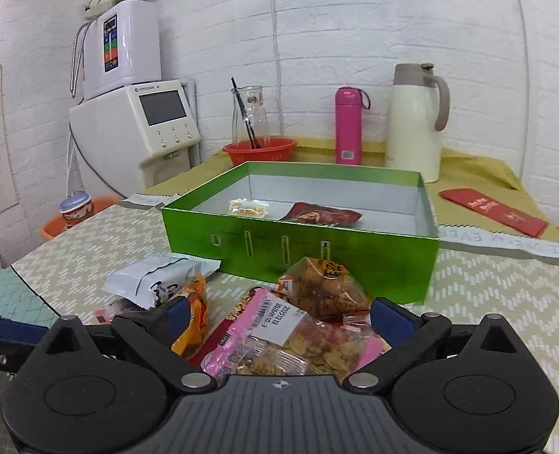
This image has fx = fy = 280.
- straight-line distance the red bowl at (260,151) to the dark red packet at (319,213): 287 millimetres
- straight-line distance the pink bottle at (348,124) to the cream thermos jug at (415,121): 159 millimetres
- straight-line distance the white appliance at (143,124) to the green box at (304,247): 635 millimetres
- straight-line distance the spot at pixel (317,167) to the spot at pixel (419,356): 378 millimetres
- straight-line distance the red envelope at (495,210) to the spot at pixel (510,318): 285 millimetres
